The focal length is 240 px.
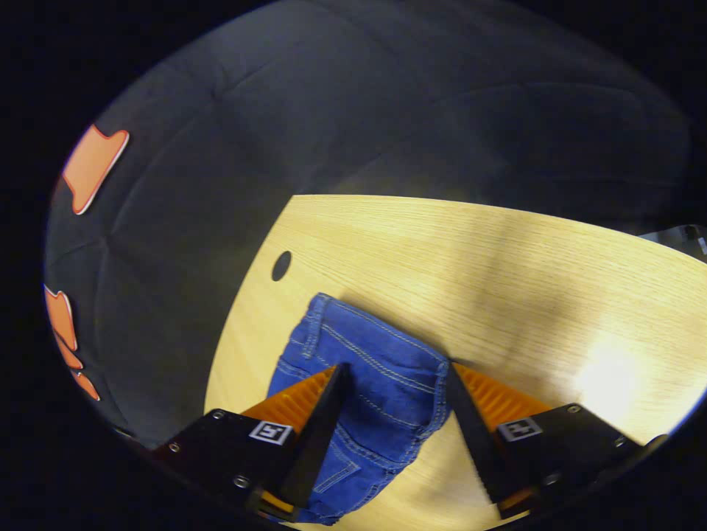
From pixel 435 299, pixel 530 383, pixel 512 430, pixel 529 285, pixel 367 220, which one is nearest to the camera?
pixel 512 430

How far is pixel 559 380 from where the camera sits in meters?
0.08

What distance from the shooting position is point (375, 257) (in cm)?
24.1

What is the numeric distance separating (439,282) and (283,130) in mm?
358

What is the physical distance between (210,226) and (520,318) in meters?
0.44

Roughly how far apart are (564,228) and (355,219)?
23.0 cm

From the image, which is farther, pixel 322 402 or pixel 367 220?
pixel 367 220

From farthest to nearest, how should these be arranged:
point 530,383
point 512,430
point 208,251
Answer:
point 208,251 > point 530,383 > point 512,430

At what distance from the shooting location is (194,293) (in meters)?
0.37

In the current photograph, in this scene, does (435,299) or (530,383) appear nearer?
(530,383)

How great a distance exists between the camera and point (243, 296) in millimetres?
433

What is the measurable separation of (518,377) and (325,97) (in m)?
0.46

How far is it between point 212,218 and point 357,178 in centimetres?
28.0

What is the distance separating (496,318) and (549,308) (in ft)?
0.12

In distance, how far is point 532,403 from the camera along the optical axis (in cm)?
6.3

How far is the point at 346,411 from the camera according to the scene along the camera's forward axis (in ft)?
0.45

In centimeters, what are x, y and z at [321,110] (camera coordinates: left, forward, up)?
(6.5, 31.2, 29.1)

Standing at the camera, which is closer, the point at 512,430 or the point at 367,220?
the point at 512,430

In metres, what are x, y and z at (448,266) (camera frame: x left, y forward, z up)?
(-0.076, 0.180, -0.001)

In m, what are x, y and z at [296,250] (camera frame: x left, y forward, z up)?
(0.088, 0.356, 0.026)

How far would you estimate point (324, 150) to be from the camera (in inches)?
14.76

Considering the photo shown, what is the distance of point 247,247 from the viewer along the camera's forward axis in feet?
1.39

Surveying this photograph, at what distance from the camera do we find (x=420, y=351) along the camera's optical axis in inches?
5.28
